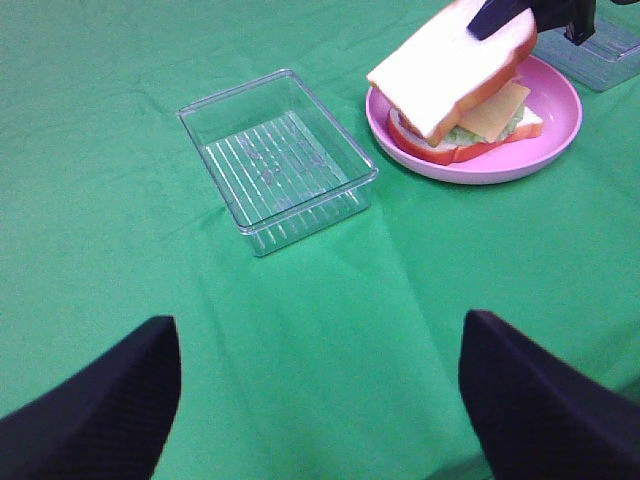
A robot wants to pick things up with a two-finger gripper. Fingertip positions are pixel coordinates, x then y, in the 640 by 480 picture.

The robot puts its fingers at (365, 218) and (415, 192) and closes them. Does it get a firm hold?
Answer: No

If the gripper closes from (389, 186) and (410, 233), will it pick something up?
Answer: No

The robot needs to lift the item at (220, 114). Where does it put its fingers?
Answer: [[203, 194], [230, 183]]

